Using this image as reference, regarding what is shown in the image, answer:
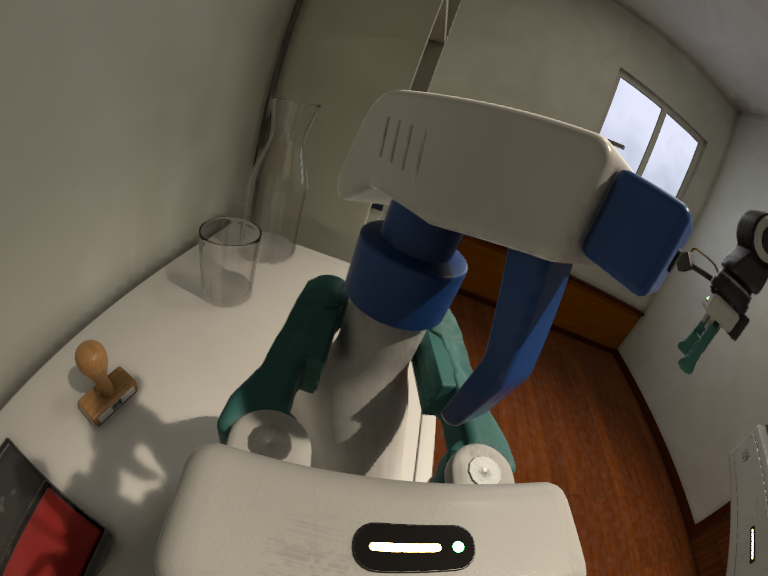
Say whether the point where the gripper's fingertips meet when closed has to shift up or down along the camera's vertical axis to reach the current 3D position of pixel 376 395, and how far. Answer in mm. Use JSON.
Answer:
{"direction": "down", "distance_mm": 26}

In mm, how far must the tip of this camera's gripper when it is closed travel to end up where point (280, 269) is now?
393

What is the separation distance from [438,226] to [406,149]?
0.84 inches

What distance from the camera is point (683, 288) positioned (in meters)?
1.718

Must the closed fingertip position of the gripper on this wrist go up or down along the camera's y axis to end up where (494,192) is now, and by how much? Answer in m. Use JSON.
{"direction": "up", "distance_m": 0.027}

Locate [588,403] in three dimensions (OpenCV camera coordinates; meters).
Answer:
(1.341, 0.758, 1.692)

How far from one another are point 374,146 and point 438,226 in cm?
3.5

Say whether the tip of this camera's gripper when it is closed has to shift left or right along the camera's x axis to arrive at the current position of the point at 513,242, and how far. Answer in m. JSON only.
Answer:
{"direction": "right", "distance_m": 0.024}

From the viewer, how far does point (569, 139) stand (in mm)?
39

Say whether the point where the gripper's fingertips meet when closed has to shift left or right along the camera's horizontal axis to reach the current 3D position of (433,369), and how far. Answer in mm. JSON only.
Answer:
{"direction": "right", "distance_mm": 18}

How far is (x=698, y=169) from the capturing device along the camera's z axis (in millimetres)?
1478

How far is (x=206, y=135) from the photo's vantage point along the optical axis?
38.7cm

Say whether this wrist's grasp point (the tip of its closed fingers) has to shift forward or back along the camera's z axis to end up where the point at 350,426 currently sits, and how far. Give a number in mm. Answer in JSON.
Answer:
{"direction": "back", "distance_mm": 19}

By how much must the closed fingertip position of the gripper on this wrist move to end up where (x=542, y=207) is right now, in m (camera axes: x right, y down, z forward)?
(0.027, -0.023, -0.078)

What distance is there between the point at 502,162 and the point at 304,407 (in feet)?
0.370

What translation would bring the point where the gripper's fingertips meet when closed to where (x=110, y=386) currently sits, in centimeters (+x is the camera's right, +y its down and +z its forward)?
(-24.1, 7.8, 7.7)

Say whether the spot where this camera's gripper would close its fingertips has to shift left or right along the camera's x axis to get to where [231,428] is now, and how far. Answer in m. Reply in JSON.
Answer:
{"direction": "left", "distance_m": 0.031}

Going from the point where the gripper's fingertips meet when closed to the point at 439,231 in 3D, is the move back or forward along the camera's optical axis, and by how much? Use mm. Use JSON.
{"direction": "back", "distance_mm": 46}

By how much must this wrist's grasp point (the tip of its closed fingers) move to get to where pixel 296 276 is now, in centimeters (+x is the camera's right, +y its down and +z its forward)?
(-13.3, -2.8, 35.6)

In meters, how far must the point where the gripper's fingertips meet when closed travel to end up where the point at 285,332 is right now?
0.043
